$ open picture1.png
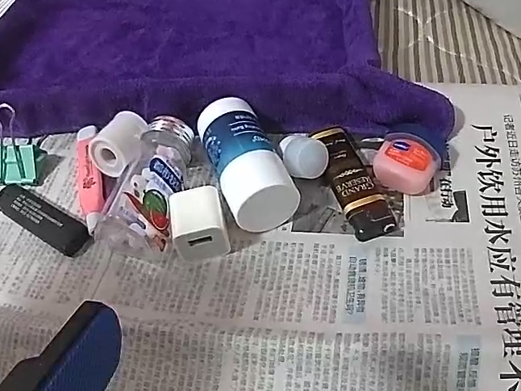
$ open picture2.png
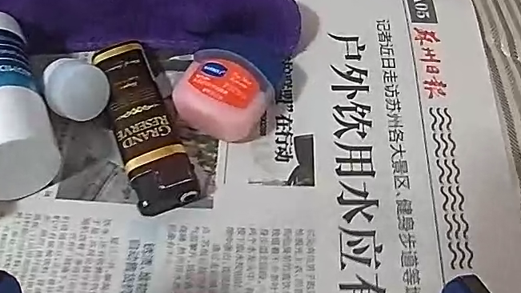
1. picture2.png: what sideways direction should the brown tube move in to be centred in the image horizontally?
right
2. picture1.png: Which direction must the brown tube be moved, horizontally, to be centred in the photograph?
left
